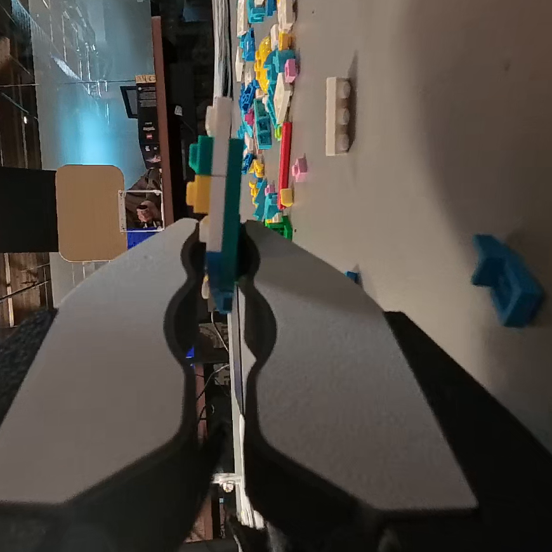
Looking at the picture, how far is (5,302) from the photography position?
4048mm

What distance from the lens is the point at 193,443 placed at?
0.075 m

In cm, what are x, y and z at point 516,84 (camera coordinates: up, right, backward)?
(3.1, 3.8, -8.8)

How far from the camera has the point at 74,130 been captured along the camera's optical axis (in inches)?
149.69

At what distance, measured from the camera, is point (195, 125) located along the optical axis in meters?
1.773

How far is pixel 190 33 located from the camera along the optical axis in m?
3.906

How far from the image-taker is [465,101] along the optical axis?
0.103 m

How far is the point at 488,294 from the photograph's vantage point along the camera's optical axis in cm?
10.0

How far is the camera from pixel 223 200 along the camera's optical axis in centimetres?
10.7

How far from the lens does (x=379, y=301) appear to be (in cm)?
15.3
